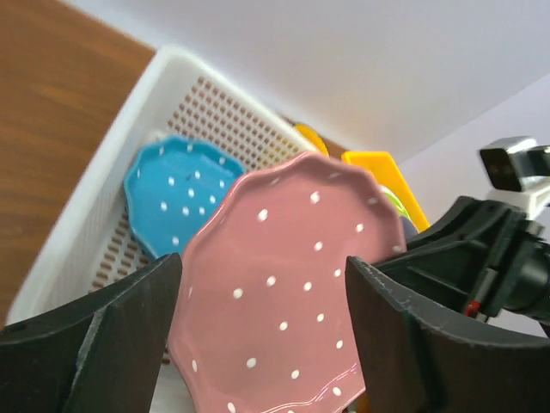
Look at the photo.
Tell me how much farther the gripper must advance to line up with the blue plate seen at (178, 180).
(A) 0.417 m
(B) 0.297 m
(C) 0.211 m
(C) 0.211 m
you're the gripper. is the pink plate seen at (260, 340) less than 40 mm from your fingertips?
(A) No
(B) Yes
(A) No
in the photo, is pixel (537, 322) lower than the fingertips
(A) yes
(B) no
(A) yes
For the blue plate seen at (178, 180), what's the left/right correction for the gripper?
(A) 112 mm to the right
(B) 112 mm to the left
(B) 112 mm to the left
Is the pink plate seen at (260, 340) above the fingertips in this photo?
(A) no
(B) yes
(A) no
